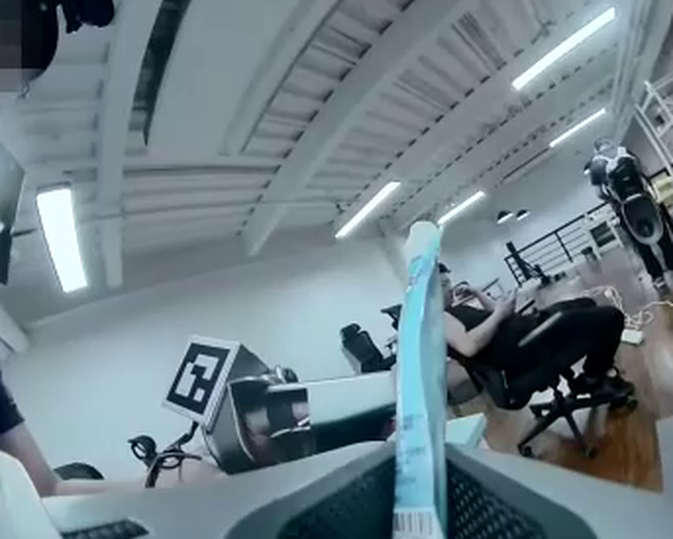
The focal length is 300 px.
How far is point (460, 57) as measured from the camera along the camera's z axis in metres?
2.343

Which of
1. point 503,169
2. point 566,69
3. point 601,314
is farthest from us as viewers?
point 503,169

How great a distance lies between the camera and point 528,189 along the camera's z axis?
4265 mm

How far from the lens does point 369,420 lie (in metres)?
0.181

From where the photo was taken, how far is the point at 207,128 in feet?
6.086

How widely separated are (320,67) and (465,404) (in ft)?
9.665

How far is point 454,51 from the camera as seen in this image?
2.258 metres

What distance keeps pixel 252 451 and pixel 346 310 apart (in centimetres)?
425.3

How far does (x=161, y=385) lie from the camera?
2.775 meters

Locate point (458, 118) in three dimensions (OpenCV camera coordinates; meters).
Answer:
(1.349, -1.844, 3.119)

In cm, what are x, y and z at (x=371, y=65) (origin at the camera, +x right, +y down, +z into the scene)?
(18.3, -152.7, 199.7)

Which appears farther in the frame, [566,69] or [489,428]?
[566,69]

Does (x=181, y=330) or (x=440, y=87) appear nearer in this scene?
(x=440, y=87)

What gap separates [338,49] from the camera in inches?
77.39

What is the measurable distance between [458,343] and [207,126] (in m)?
1.981

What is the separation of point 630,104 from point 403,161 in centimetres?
415.6

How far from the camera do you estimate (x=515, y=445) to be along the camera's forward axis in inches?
49.29
